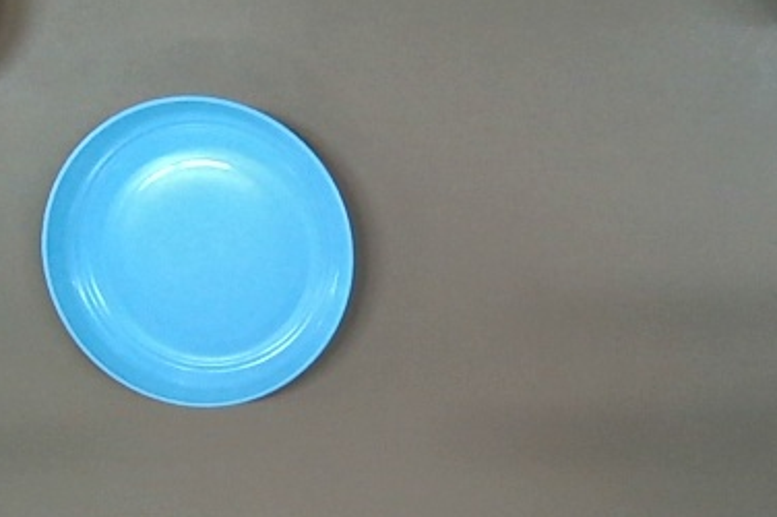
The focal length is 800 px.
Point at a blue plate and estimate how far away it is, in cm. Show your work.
Position in the image: (195, 234)
Opposite edges: (44, 252), (352, 252)
Size in pixels = 352 - 44 = 308 px
Real size ≈ 19.6 cm
Distance = focal length · real size / size in pixels = 800 · 19.6 / 308 = 50.9 cm
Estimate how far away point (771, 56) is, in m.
0.488
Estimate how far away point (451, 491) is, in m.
0.556
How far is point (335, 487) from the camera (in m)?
0.558
